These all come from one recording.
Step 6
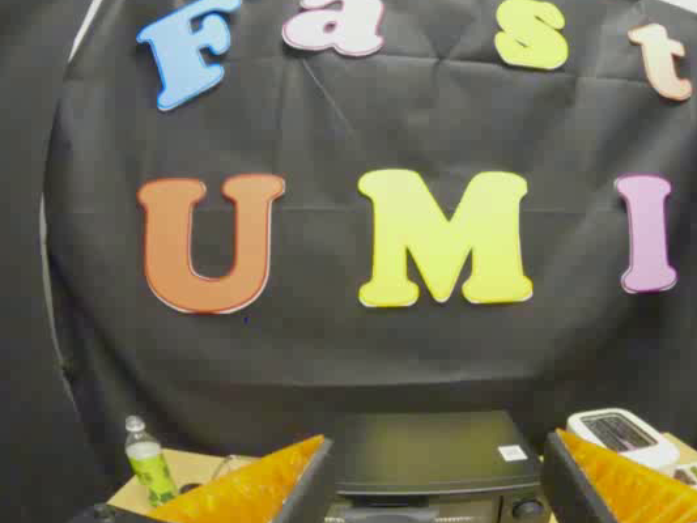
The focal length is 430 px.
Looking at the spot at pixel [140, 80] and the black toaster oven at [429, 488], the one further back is the spot at pixel [140, 80].
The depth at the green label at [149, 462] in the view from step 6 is 52.5 cm.
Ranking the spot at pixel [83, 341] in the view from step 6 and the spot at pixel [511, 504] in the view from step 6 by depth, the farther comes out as the spot at pixel [83, 341] in the view from step 6.
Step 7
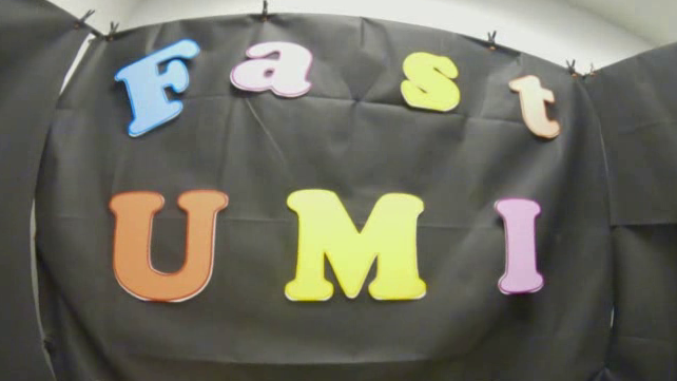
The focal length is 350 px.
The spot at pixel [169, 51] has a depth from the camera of 98.7 cm.
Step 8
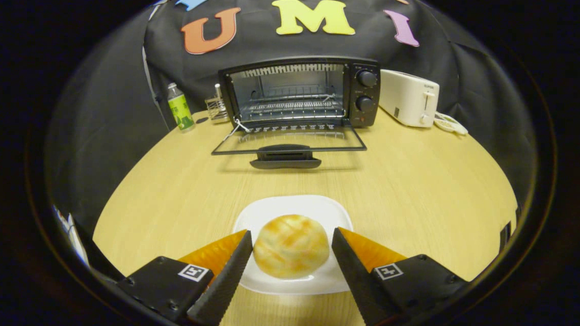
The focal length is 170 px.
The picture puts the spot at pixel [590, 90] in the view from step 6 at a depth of 86.5 cm.
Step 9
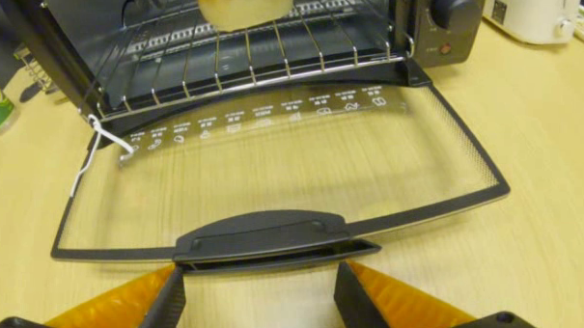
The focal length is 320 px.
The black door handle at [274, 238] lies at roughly 13.7 cm from the camera.
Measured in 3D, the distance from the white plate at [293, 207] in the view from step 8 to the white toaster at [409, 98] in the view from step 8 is 40.3 cm.
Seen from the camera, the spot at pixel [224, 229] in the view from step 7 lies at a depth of 80.7 cm.
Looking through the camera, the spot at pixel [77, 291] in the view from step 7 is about 66.6 cm away.
